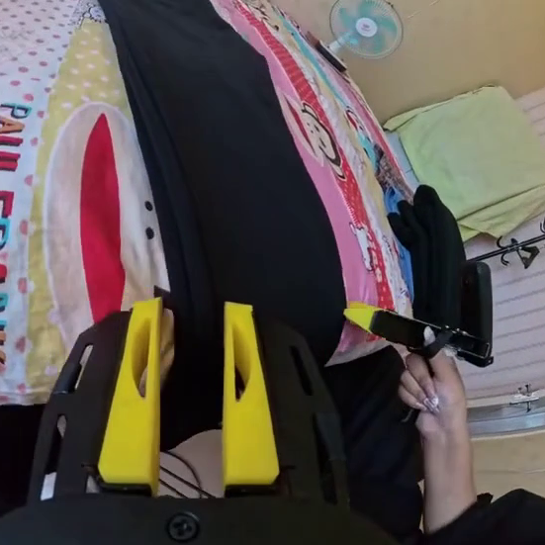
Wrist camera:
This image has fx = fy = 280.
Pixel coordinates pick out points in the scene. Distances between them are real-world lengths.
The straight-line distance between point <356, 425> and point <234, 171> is 51 cm.
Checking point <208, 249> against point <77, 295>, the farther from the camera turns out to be point <208, 249>.
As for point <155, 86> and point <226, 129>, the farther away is point <226, 129>.
